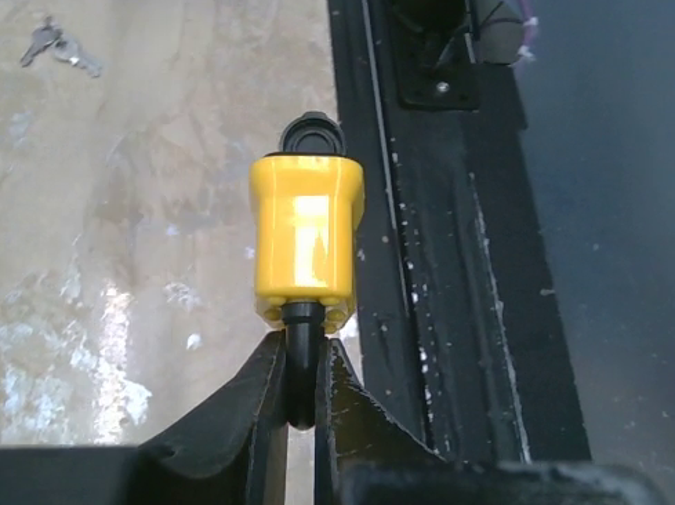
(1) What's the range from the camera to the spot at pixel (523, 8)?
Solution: 20.1 inches
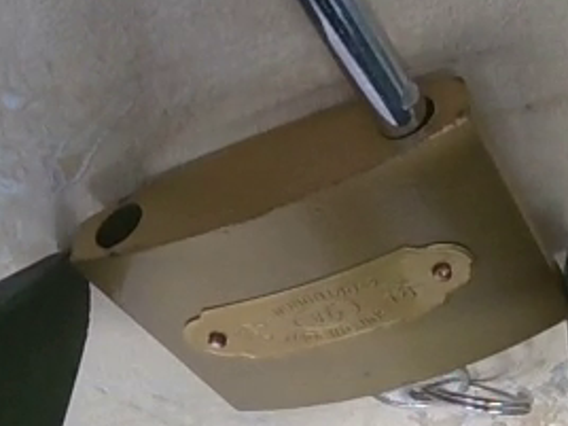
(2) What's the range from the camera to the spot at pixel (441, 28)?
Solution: 4.4 inches
